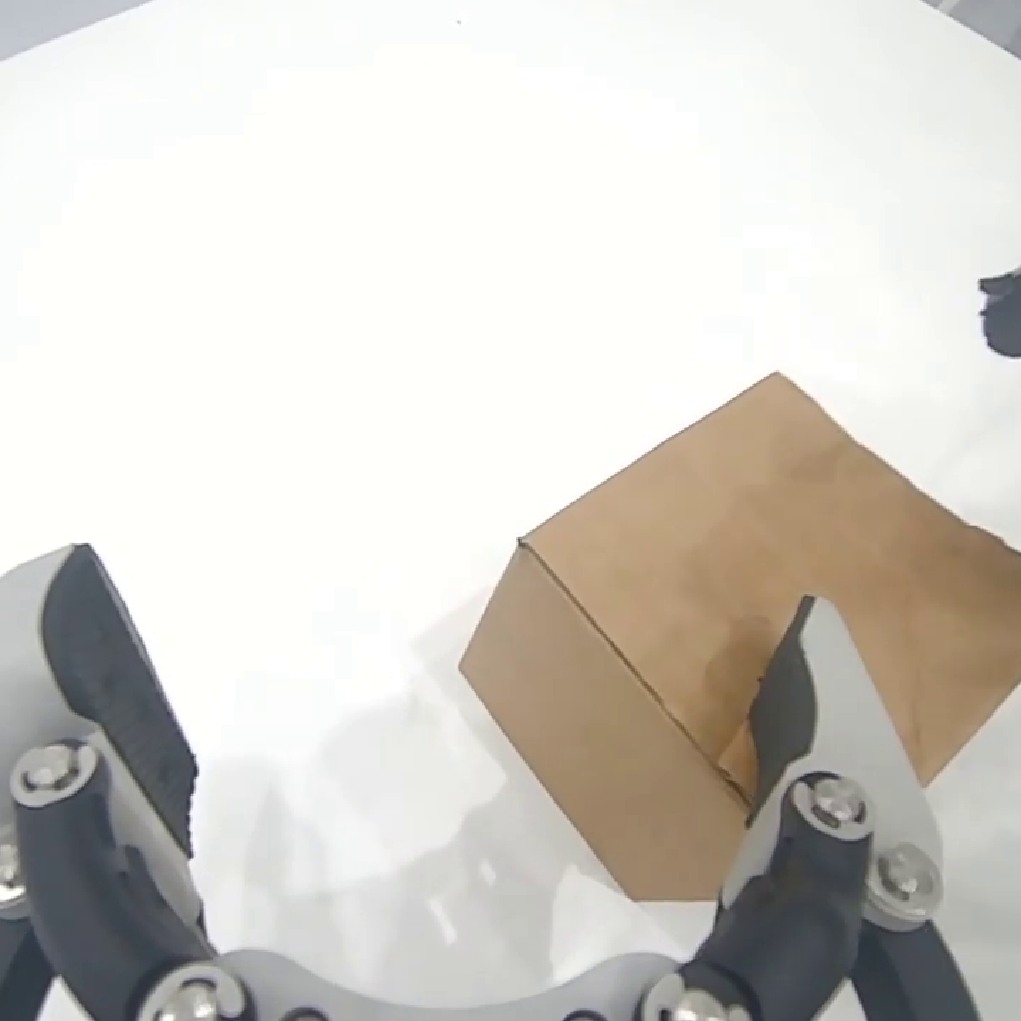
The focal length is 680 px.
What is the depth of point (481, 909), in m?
0.17
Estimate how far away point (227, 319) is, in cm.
23.9
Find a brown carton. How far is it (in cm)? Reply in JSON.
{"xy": [630, 630], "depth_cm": 12.2}
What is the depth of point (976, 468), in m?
0.26
